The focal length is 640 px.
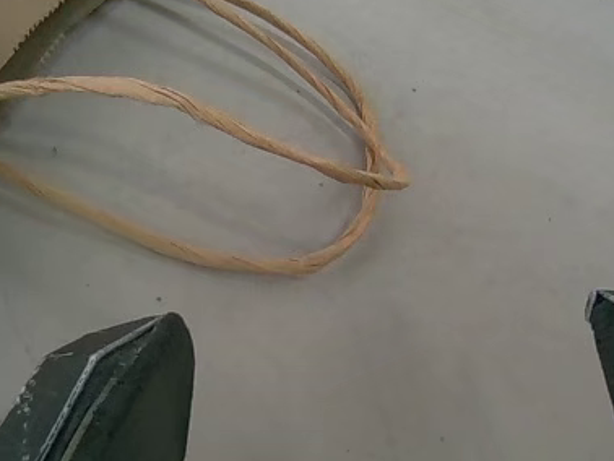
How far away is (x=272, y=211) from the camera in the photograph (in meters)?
0.150

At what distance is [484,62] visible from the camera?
0.653ft

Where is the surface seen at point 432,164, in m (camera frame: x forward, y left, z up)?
(0.169, -0.033, 0.017)

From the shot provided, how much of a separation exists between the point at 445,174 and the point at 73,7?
0.352ft

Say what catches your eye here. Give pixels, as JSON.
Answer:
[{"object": "handles", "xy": [221, 122]}]

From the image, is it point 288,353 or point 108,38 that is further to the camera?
point 108,38

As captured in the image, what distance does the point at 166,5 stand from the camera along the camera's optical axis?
186mm

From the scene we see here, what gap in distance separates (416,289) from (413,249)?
0.037 feet

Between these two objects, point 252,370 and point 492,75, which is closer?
point 252,370

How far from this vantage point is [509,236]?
0.159 m

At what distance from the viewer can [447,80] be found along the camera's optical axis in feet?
0.625

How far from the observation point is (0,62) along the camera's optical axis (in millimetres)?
145

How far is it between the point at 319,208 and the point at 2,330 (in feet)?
0.238

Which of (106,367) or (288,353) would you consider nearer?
(106,367)

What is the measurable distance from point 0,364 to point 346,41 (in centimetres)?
13.0

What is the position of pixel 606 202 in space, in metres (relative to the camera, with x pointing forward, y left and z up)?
(0.172, -0.081, 0.008)

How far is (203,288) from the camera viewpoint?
134mm

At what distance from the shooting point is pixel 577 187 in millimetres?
173
